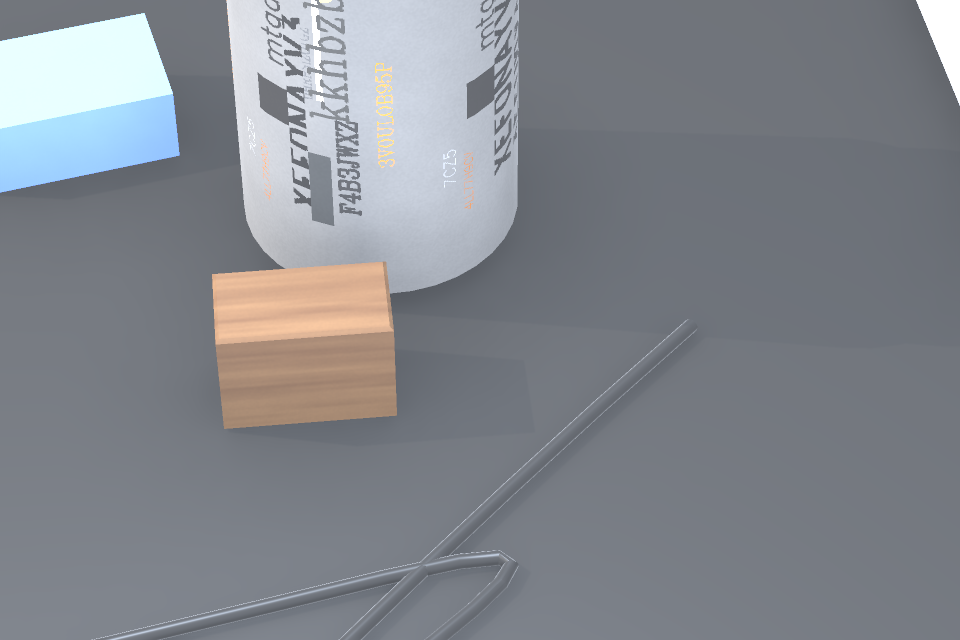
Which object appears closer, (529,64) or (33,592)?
(33,592)

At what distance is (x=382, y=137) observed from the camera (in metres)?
0.657

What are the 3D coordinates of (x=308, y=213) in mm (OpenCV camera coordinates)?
(-41, -26, 680)

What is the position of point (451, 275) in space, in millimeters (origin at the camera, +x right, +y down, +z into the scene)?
(-7, -11, 696)

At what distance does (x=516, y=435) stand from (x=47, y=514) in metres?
0.112

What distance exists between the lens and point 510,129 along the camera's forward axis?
686mm

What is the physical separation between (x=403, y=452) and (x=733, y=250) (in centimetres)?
10.7

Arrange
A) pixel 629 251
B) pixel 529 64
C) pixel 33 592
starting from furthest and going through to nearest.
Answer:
1. pixel 529 64
2. pixel 629 251
3. pixel 33 592

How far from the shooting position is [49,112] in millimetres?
718

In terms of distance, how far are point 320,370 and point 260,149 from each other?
0.059m

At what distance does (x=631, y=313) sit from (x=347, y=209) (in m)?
0.077

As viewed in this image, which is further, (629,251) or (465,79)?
(629,251)

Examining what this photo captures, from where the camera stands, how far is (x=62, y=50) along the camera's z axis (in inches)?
28.95

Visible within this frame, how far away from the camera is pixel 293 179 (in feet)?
2.213

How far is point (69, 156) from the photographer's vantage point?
72.7 cm

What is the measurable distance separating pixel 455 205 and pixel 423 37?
56mm

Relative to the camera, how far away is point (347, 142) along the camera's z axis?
65.9 centimetres

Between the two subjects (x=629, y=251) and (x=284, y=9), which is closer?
(x=284, y=9)

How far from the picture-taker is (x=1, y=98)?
722 mm

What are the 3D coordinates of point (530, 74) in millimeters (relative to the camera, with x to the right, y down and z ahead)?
(14, -66, 761)

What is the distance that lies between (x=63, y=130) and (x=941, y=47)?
0.237m

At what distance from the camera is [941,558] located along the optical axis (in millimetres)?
642

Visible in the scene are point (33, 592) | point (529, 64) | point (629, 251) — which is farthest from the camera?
point (529, 64)
